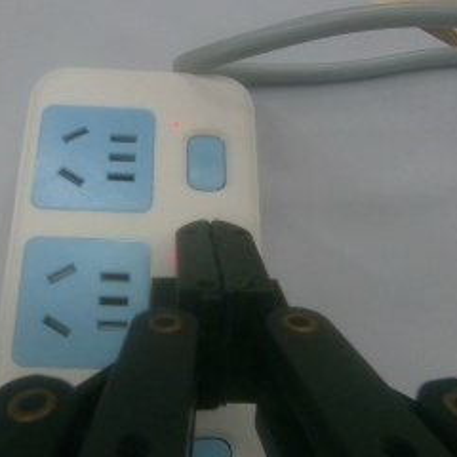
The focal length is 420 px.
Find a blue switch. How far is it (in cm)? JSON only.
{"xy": [206, 162], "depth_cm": 12.4}
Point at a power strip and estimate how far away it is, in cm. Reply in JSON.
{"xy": [94, 219], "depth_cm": 11.6}
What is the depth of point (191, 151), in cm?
12.5
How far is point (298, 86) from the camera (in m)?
0.169
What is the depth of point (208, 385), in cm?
7.9
